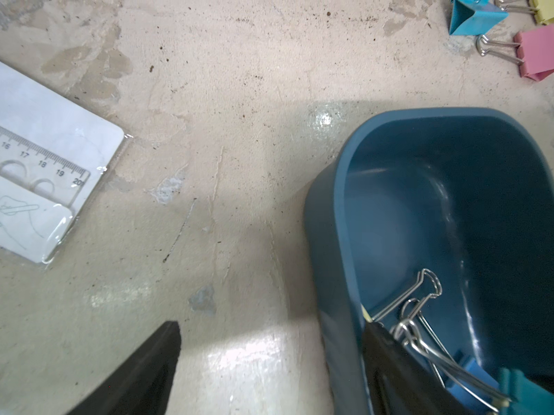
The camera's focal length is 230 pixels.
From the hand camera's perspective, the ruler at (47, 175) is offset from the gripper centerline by 44 mm up.
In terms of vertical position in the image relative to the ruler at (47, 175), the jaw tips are further down.
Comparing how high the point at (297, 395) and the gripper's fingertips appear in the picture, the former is lower.
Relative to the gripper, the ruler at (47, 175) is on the left.
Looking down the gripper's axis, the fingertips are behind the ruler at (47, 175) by 55 mm.
